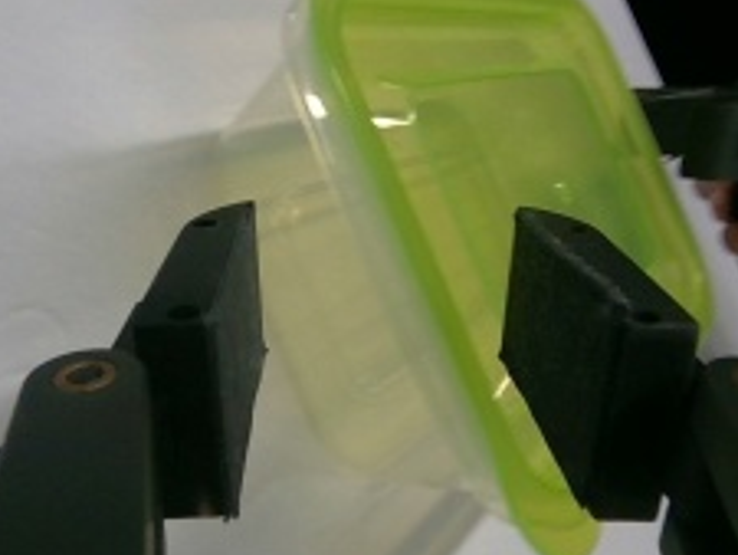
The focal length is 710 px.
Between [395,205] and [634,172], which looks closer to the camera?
[395,205]

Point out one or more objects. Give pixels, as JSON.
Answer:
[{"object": "container", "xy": [464, 201]}]

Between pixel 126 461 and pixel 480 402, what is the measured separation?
0.202 ft

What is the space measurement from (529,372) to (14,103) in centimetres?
9.9

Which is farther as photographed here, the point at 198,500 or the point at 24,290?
the point at 24,290

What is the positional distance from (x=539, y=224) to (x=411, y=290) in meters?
0.022

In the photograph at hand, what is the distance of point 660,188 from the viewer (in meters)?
0.220

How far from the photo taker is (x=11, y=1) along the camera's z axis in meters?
0.129

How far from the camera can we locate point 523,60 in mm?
195

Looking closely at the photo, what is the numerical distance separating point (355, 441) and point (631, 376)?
9.2 cm

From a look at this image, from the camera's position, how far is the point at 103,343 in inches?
4.79

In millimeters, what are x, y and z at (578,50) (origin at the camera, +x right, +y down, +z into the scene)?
(64, -69, 219)

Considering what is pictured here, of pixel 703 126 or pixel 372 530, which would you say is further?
pixel 703 126

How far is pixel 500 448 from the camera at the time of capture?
112mm

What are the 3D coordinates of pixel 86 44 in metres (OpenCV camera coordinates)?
(-0.056, -0.047, 0.139)

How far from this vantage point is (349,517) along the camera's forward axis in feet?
0.500

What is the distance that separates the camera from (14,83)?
0.407 feet

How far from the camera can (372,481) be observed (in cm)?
16.2
